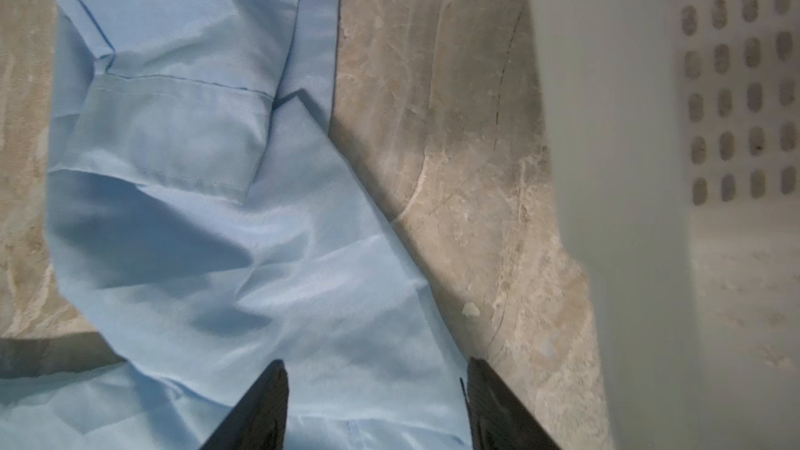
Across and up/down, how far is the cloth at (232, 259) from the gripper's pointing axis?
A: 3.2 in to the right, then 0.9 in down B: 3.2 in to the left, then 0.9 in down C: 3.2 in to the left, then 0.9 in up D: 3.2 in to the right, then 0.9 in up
B

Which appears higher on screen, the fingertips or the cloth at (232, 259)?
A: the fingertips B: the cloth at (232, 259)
B

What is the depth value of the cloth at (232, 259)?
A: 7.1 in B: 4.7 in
A

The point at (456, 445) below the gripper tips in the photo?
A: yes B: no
A

